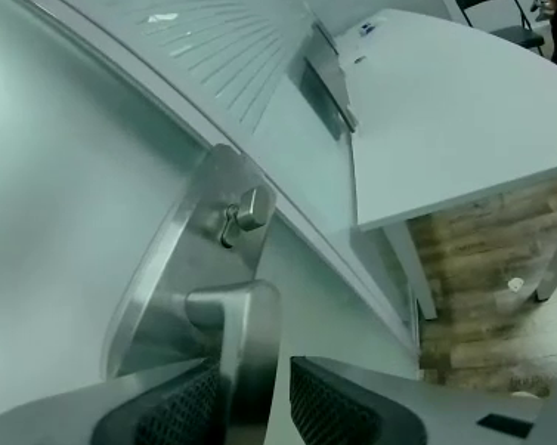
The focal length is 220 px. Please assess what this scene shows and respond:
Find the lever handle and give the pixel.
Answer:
(245, 317)

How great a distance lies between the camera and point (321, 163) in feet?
1.549

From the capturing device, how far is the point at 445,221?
3.348 ft

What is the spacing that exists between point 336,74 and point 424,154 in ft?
1.589

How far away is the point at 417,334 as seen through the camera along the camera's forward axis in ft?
2.574

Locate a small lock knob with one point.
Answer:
[245, 216]

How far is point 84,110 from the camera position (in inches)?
5.18

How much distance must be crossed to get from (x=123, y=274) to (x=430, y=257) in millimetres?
1189

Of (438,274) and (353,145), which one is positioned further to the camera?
(438,274)

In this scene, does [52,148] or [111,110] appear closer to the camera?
[52,148]

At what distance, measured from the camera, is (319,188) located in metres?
0.430

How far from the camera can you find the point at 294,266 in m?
0.303

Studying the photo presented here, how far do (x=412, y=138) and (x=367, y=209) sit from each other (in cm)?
22.1

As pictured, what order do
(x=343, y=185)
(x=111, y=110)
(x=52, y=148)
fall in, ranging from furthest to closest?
(x=343, y=185)
(x=111, y=110)
(x=52, y=148)

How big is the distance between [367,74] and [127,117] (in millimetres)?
976

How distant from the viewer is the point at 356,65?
0.953m

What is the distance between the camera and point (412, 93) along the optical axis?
0.582 metres

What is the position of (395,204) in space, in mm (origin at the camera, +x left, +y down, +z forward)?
(-224, -37, 413)

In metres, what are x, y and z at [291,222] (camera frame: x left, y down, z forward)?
(-0.015, 0.000, 0.250)
